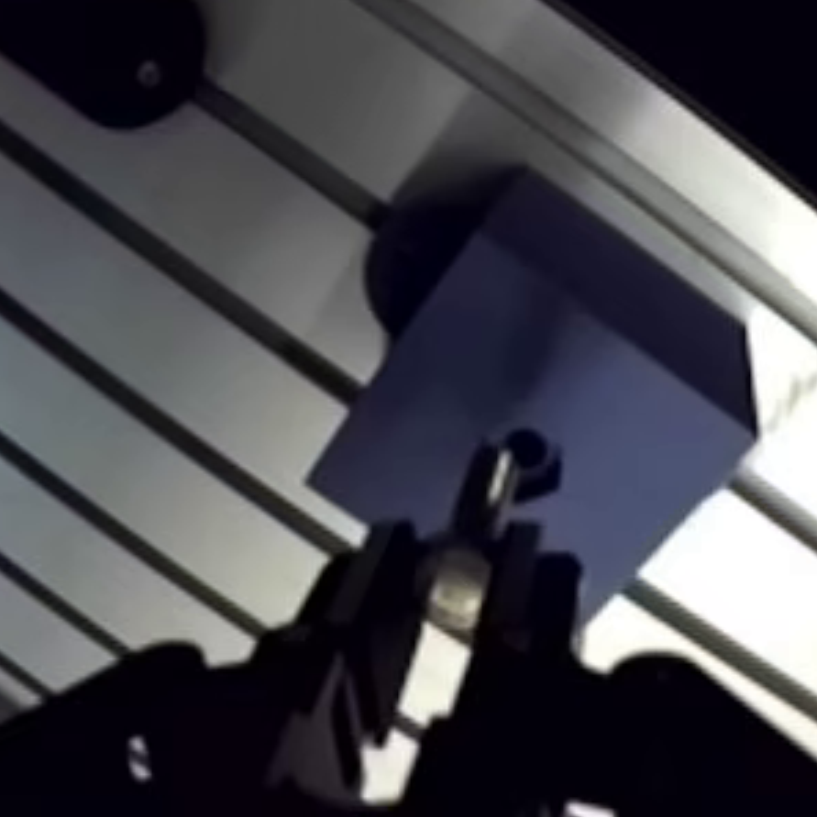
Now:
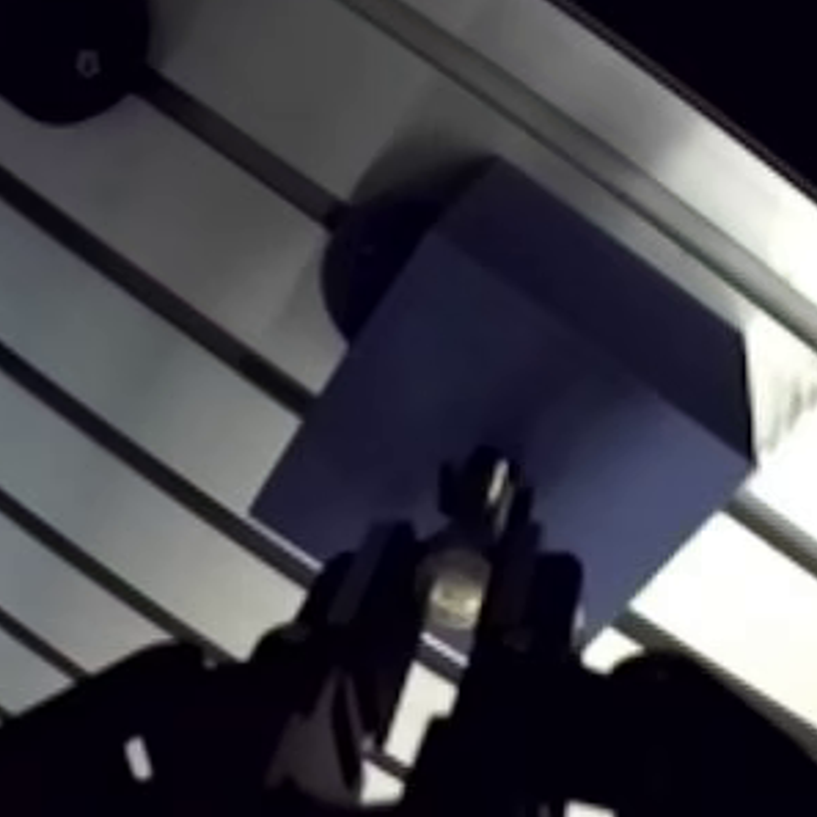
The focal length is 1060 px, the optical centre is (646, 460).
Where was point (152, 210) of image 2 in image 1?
[205, 209]
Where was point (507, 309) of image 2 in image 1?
[544, 302]
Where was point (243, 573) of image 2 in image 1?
[281, 547]
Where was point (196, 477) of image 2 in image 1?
[239, 457]
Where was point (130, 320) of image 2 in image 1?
[181, 310]
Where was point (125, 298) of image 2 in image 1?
[176, 290]
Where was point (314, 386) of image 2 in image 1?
[361, 377]
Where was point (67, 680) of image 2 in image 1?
[105, 652]
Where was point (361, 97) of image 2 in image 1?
[403, 109]
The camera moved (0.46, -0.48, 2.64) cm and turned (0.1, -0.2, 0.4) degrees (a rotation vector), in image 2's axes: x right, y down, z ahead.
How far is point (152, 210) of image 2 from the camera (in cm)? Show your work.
In image 1: (205, 209)
Lens distortion: too large to triangulate
Depth by eye ≈ 25.1 cm
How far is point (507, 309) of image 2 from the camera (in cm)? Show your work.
In image 1: (544, 302)
Lens distortion: small
With the camera's turn undone = (544, 302) rotated by (-0.1, 0.2, -0.4) degrees = (547, 305)
Parallax in x = 547 − 507 = 40 px
Pixels from centre = 547 − 646 = -99 px
Depth = (focal length × move right − pixels from centre × move ahead) ÷ parallax = (1060 × 0.46 − (-99) × 2.64) ÷ 40 = (487.6 − (-261.36)) ÷ 40 = 748.96 ÷ 40 = 18.7 cm
